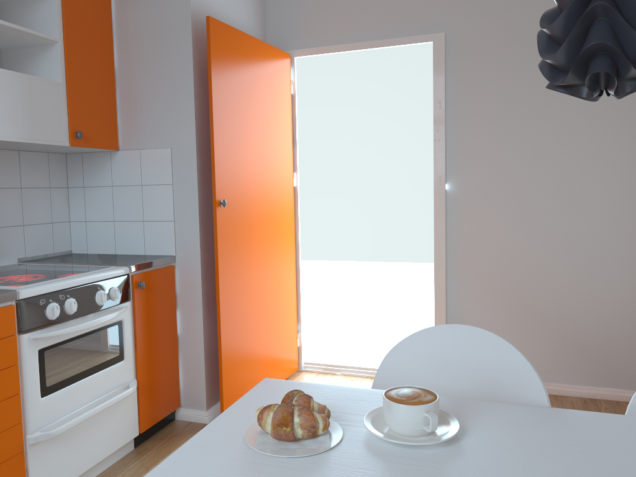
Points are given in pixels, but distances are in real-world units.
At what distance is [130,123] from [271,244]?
103 cm

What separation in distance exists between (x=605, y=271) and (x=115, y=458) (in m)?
2.65

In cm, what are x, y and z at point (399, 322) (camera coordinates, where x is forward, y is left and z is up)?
(925, -164, -152)

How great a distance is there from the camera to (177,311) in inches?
112

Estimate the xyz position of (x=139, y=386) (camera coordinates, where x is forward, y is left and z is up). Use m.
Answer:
(2.55, 0.75, -0.71)

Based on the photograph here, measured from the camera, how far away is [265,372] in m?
3.18

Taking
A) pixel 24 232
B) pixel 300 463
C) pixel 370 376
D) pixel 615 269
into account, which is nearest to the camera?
pixel 300 463

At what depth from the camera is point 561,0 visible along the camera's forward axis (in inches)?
28.1

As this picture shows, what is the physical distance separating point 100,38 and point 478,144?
6.91ft

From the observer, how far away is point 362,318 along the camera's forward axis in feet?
31.6

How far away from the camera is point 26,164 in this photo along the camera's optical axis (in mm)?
2762

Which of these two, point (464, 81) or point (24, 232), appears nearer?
point (24, 232)

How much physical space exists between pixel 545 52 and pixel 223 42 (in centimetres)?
225

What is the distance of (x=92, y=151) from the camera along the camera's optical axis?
2932 mm

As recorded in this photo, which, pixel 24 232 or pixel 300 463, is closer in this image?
pixel 300 463

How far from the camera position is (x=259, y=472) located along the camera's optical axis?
0.81 metres

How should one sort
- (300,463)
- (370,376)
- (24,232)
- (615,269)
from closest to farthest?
1. (300,463)
2. (24,232)
3. (615,269)
4. (370,376)

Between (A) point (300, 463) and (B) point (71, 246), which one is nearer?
(A) point (300, 463)

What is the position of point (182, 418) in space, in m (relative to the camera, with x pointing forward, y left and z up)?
(2.87, 0.62, -0.97)

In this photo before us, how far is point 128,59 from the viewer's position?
2829 mm

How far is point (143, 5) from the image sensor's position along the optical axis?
109 inches

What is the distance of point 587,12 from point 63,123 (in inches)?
93.2

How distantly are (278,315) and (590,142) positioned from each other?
199cm
